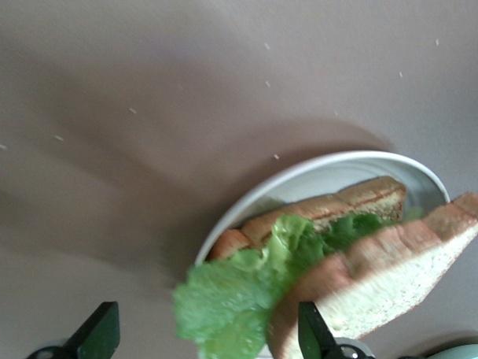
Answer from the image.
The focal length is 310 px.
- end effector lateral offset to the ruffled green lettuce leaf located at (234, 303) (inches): 0.5 to the right
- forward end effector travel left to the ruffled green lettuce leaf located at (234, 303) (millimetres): 9
